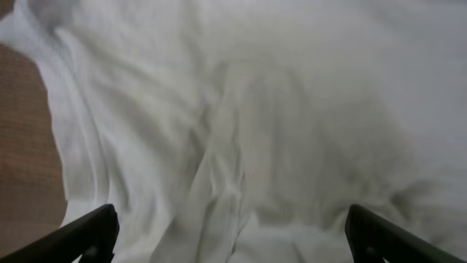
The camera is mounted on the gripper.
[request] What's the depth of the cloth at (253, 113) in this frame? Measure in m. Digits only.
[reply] 0.141
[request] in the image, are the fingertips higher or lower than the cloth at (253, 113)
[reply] lower
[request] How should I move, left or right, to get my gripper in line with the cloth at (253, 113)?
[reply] right
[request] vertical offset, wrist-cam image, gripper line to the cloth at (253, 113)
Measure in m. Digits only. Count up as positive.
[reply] 0.020
